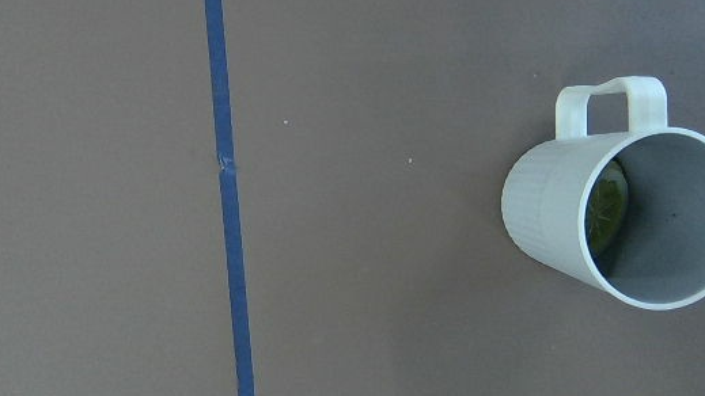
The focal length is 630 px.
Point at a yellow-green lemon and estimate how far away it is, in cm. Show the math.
Position in the image: (607, 214)
Edge pixels: (595, 253), (619, 164)
Size in the image = √((619 - 595)² + (253 - 164)²) = 92 px
Actual size ≈ 5.4 cm
Depth = focal length · actual size / size in the image = 630 · 5.4 / 92 = 37.0 cm
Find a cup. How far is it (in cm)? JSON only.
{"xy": [557, 204], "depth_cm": 31.3}
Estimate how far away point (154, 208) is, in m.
0.372
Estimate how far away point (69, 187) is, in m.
0.369
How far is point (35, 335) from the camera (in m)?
0.372
